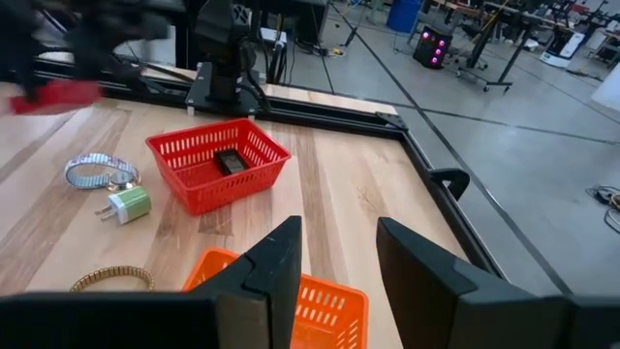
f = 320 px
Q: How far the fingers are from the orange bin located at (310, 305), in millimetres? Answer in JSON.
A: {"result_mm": 212}
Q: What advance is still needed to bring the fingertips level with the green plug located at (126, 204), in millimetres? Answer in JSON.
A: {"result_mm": 214}
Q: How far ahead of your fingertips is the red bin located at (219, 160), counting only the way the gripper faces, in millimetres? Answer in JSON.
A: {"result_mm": 348}
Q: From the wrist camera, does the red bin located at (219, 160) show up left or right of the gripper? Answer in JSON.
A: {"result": "left"}
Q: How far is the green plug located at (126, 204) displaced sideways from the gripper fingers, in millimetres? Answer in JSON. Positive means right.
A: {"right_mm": -214}
